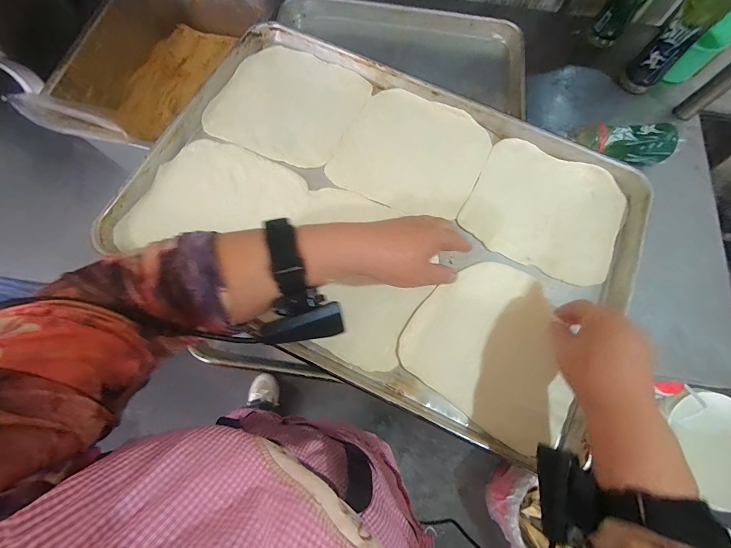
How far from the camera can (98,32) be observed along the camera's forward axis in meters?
0.52

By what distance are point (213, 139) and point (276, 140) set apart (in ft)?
0.27

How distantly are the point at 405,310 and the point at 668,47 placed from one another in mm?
718

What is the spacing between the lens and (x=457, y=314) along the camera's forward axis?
398 mm

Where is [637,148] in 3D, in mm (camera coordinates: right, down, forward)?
(484, -223, 587)

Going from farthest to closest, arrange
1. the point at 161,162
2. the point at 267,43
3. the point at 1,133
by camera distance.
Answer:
the point at 1,133, the point at 267,43, the point at 161,162

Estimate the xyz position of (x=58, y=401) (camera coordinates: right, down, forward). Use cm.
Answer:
(-17.4, 7.2, 18.6)

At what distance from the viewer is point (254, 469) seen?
236 mm

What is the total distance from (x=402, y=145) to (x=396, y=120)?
0.132 ft

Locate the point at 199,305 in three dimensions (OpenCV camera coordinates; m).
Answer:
(-0.125, 0.024, 0.250)

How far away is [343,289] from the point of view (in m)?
0.39

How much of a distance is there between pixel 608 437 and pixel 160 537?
0.31 m

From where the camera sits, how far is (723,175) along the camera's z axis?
3.774 ft

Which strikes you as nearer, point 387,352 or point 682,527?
point 682,527

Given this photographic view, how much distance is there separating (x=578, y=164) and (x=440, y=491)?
1.18 metres

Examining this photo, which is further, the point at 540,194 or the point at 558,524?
the point at 540,194

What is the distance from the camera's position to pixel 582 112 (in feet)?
2.22

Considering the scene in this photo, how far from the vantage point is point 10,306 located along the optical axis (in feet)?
0.69

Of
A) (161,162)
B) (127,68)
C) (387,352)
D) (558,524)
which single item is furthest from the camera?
(127,68)

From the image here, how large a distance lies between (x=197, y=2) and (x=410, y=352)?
71.6 centimetres

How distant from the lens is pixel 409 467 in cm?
123.8

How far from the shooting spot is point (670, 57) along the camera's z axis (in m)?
0.61

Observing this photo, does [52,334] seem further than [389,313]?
No
